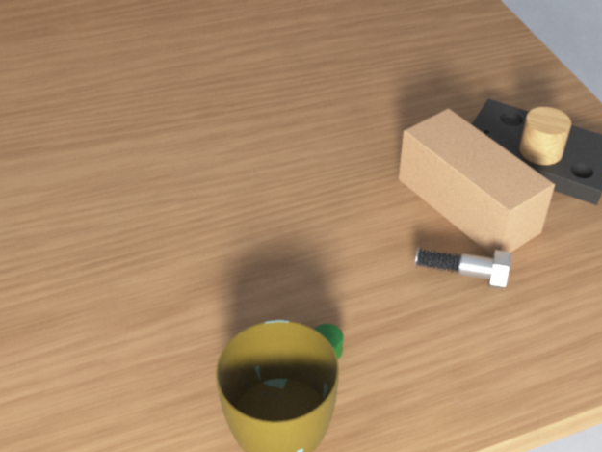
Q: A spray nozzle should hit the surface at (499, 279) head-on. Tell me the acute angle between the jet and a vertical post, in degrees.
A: 60
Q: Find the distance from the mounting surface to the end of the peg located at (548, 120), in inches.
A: 1.5
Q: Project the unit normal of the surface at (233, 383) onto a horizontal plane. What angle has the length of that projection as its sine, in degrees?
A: 83
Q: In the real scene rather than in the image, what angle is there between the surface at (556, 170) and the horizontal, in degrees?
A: 1
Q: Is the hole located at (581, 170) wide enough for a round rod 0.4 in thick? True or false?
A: true
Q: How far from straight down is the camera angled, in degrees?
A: 44
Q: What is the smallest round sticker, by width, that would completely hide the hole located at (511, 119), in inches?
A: 1.0
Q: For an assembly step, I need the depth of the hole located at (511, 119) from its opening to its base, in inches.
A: 0.3
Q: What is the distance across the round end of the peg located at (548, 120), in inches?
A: 1.7
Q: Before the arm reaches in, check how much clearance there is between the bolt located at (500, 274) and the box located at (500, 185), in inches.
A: 0.3
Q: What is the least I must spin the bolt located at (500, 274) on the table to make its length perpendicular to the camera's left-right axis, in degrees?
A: 77
